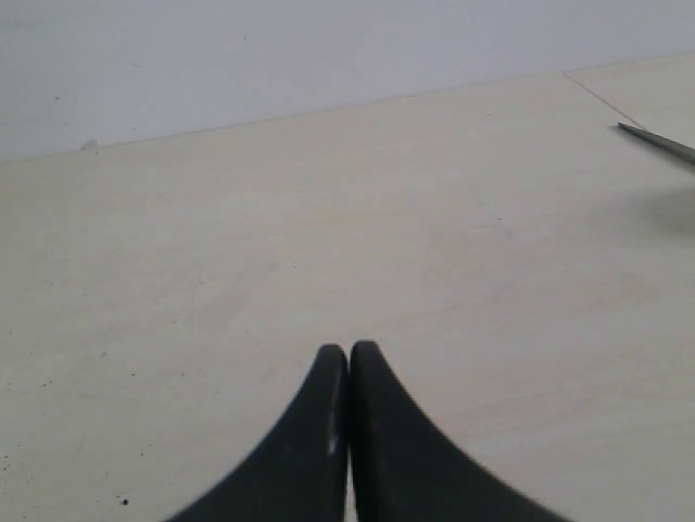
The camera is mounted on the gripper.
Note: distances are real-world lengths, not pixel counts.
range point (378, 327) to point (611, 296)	6.2 in.
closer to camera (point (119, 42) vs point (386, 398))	Point (386, 398).
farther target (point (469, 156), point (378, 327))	Point (469, 156).
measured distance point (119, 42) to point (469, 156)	16.0 in.
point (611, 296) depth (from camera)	14.2 in.
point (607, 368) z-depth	12.3 in.
